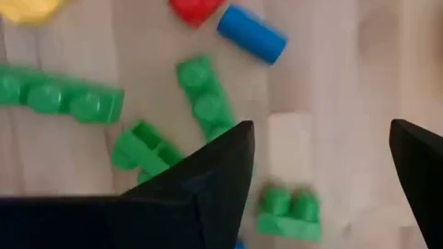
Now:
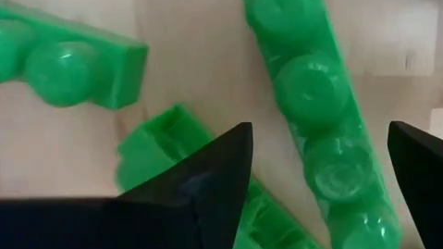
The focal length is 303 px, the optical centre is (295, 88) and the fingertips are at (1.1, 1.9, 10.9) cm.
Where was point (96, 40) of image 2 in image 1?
[102, 91]
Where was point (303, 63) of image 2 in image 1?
[204, 98]
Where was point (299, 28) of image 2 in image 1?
[201, 84]
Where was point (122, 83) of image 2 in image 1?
[113, 111]
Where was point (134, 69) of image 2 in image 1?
[118, 103]
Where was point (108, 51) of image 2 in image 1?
[108, 96]
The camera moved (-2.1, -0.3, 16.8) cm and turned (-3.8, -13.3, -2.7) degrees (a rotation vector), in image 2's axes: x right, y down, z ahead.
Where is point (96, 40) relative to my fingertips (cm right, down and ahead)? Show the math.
In image 1: (102, 91)
Lens distortion: small
With the camera's turn undone = (102, 91) rotated by (3.8, 13.3, 2.7) degrees = (190, 65)
Shift in x = 190 - 96 = 94 px
Pixels from centre = 190 - 295 = -105 px
Depth = (focal length · move right - pixels from centre · move ahead) / shift = (303 · (-2.1) - (-105) · 16.8) / 94 = (-636.3 - (-1764)) / 94 = 1127.7 / 94 = 12.0 cm
Right of the camera = (x - centre x) · depth / focal length = (96 - 295) · 12.0 / 303 = -7.9 cm
Down from the camera = (y - centre y) · depth / focal length = (40 - 88) · 12.0 / 303 = -1.9 cm
Offset = (right, down, depth) - fingertips = (-7.9, -1.9, 12.0) - (1.1, 1.9, 10.9) = (-9.0, -3.8, 1.1) cm
Between the fingers? no
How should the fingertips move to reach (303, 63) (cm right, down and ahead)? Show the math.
In image 1: (204, 98)
Lens distortion: small, but the parallax is too slight for a reliable depth
Depth ≈ 10.6 cm
Right of the camera = (x - centre x) · depth / focal length = (303 - 295) · 10.6 / 303 = 0.3 cm
Down from the camera = (y - centre y) · depth / focal length = (63 - 88) · 10.6 / 303 = -0.9 cm
Offset = (right, down, depth) - fingertips = (0.3, -0.9, 10.6) - (1.1, 1.9, 10.9) = (-0.8, -2.8, -0.3) cm
Between the fingers? no
